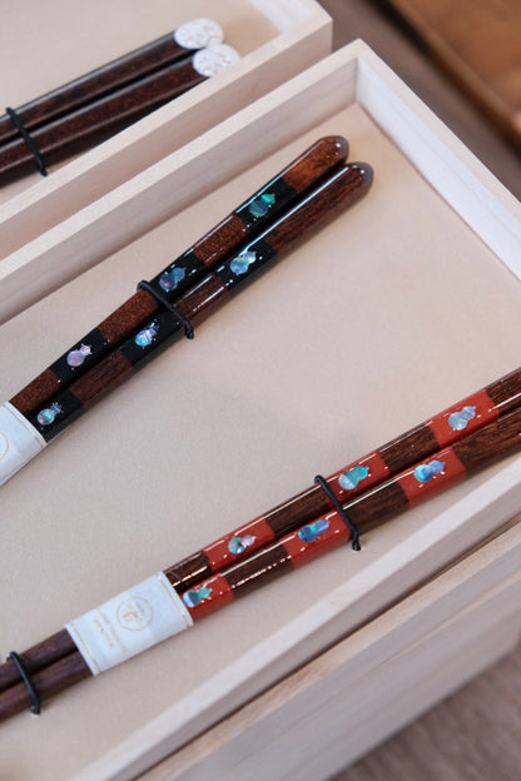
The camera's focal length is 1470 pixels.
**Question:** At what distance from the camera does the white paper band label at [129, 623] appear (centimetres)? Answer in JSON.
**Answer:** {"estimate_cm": 31.1}

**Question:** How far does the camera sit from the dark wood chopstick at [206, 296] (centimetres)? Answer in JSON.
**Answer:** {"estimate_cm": 34.0}

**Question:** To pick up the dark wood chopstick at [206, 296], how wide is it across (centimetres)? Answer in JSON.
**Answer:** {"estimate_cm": 0.7}

